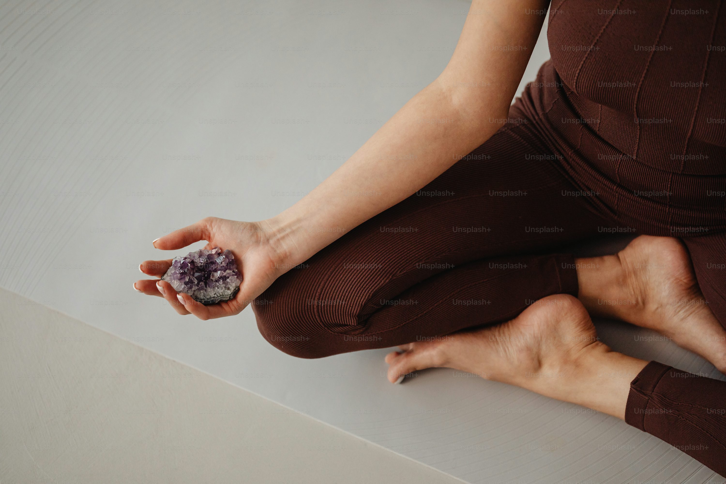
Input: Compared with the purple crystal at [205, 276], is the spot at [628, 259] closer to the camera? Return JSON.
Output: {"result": false}
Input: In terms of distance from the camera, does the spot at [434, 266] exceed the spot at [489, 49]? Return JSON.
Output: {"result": true}
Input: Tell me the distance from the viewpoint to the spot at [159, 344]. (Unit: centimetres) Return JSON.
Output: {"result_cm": 80.0}
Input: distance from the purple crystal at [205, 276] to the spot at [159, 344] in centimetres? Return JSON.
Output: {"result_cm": 23.5}
